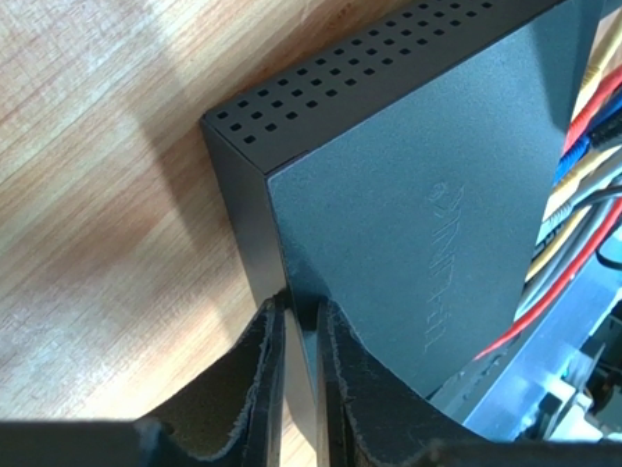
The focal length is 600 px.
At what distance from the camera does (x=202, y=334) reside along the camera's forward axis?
0.530 feet

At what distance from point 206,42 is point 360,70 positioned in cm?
3.3

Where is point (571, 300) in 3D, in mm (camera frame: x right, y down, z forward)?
(257, 67, 593)

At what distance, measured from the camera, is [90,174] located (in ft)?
0.36

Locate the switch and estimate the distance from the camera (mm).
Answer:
(397, 181), 137 mm

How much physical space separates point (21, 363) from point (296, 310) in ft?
0.20

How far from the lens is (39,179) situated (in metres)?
0.10

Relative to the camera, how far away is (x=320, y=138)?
0.380ft

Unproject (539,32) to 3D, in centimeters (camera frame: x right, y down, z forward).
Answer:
(5.3, -4.6, 13.9)

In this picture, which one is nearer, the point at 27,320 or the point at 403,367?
the point at 27,320

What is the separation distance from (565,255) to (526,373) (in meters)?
0.23

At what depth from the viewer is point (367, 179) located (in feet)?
0.43

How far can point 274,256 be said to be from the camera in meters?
0.13

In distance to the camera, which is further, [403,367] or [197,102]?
[403,367]

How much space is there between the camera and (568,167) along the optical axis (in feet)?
0.74

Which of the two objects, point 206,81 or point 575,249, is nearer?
point 206,81

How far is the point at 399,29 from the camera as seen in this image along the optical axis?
0.445 ft
